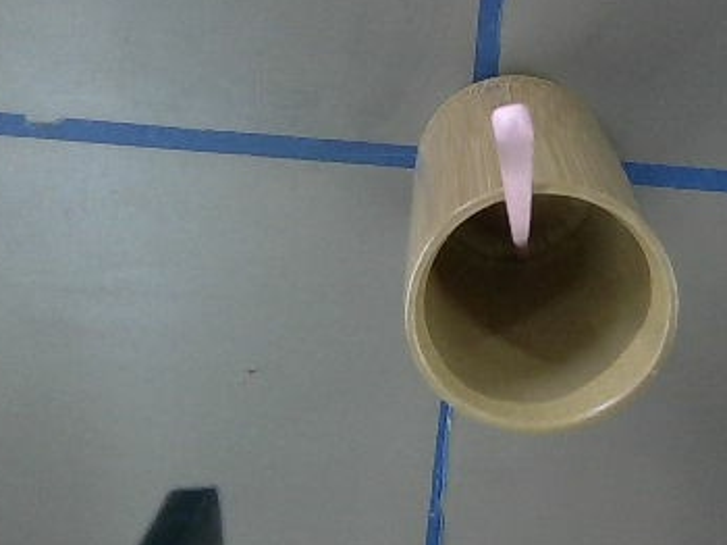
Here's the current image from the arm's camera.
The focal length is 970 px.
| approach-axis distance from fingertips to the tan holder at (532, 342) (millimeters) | 174 |
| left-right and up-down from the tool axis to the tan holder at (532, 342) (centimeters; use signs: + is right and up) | (2, -3) |
